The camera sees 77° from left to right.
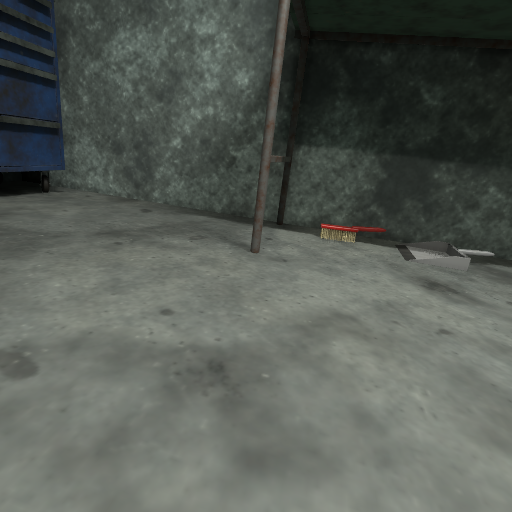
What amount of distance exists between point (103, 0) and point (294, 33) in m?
0.943

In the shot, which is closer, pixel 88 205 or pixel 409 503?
pixel 409 503

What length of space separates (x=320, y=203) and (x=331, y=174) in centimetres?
14.3

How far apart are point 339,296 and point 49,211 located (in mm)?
1202

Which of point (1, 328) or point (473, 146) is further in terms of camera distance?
point (473, 146)

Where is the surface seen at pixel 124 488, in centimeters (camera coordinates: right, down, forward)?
(-13.1, 23.2, 32.0)

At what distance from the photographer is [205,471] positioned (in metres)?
0.346

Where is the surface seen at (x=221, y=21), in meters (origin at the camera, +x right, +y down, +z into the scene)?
(-0.155, -1.050, 1.439)

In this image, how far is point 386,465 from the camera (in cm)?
37.8

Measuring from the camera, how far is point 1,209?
1.262m

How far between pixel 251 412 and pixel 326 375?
0.500 feet

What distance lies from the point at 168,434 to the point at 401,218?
1.408 meters

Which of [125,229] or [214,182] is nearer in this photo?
[125,229]

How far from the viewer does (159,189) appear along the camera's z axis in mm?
1738

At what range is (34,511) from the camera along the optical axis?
0.959 feet

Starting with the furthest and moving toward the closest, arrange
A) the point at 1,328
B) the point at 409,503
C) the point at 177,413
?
the point at 1,328 → the point at 177,413 → the point at 409,503

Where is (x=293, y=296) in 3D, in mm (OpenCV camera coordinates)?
(93, 101, 800)

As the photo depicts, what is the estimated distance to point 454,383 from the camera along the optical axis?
0.541m

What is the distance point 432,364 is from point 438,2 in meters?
1.094

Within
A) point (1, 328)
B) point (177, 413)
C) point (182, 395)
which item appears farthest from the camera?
point (1, 328)

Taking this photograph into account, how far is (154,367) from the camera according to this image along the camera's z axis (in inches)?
19.45

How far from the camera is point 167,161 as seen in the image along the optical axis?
5.523 feet

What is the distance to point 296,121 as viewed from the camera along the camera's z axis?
1428mm
